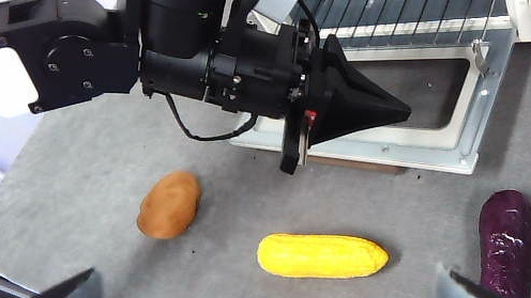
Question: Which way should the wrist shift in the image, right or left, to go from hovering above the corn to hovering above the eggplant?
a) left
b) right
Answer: b

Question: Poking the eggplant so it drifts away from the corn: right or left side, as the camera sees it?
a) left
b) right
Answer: a

